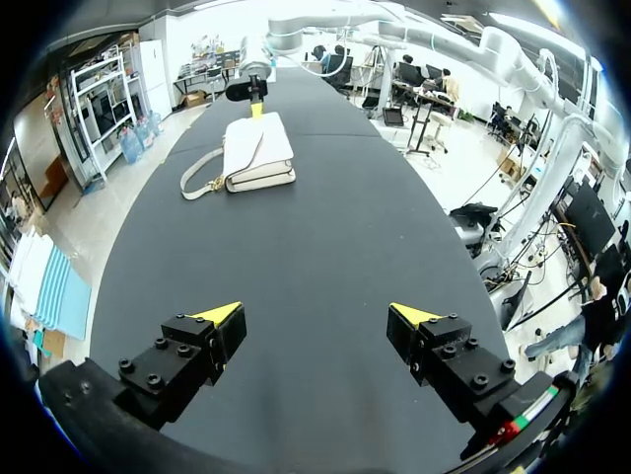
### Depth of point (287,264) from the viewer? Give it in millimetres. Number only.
289

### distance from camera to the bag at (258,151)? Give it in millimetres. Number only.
363

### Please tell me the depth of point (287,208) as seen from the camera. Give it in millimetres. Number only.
358

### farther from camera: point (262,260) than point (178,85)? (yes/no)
No.

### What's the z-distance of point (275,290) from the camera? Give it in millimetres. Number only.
263

